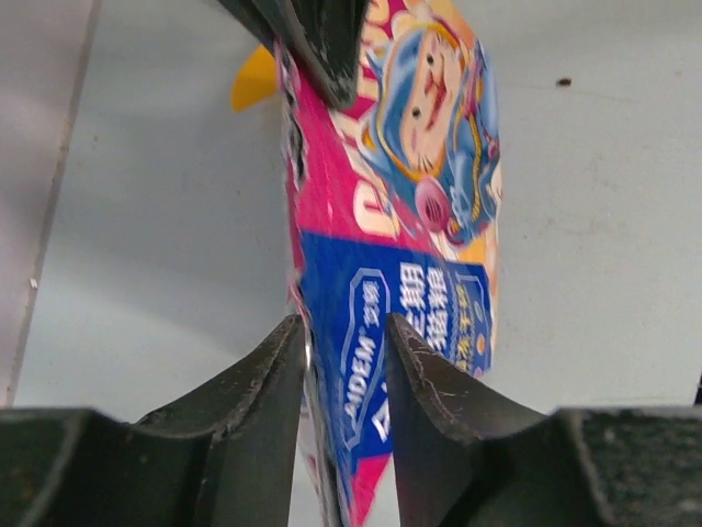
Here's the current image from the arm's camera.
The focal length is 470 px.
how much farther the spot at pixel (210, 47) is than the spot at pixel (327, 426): 36.2 cm
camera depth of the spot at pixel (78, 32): 57.5 cm
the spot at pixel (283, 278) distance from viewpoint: 49.1 cm
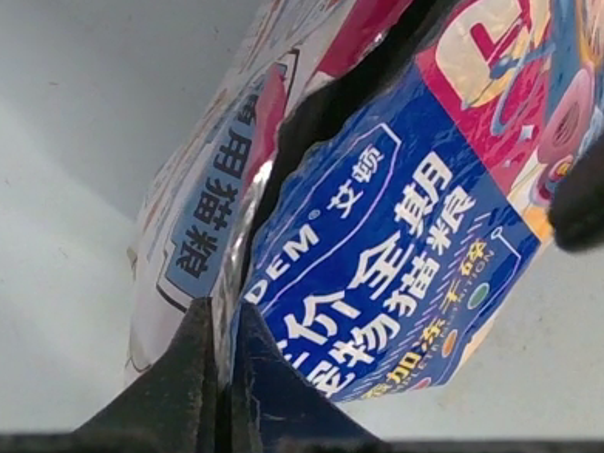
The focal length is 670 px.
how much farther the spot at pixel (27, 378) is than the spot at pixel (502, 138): 25.3 cm
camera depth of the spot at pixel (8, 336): 44.7 cm
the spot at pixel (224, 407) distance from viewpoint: 9.0 cm
